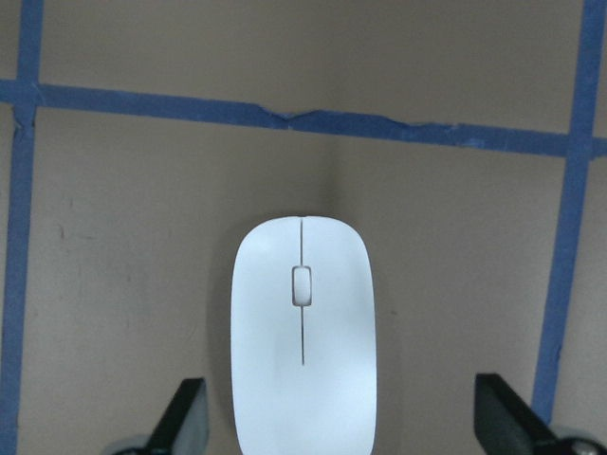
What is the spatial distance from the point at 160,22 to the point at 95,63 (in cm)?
3.4

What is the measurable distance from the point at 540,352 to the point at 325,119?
138 mm

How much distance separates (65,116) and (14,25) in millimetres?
45

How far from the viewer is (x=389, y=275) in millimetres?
193

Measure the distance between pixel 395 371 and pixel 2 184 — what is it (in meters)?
0.19

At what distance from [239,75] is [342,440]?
0.520ft

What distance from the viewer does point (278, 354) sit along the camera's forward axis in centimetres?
17.5

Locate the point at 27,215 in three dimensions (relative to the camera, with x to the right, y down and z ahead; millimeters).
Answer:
(-125, -5, 197)

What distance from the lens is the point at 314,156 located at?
0.19 metres

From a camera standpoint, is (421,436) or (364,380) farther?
(421,436)

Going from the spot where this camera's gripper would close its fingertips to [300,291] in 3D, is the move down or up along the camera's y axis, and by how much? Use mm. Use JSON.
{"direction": "up", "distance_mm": 32}

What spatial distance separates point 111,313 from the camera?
0.20m

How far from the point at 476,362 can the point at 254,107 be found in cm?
14.8

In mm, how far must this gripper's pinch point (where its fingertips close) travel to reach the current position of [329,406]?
23

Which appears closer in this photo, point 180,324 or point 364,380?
point 364,380

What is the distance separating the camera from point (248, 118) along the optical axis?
0.624ft

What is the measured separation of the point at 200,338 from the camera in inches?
7.81

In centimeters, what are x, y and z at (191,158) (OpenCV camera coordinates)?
(-5.0, -3.0, 19.2)

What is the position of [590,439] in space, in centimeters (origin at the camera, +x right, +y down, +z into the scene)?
(12.8, 9.5, 19.6)

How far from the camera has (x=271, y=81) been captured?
189 mm

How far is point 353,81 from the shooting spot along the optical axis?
18.7 centimetres

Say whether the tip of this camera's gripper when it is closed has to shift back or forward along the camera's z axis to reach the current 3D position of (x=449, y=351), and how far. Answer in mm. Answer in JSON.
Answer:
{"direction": "forward", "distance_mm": 34}

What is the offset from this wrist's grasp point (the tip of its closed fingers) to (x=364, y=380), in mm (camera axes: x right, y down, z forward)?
(12, 4, 17)

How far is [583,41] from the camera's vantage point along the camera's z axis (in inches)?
7.21
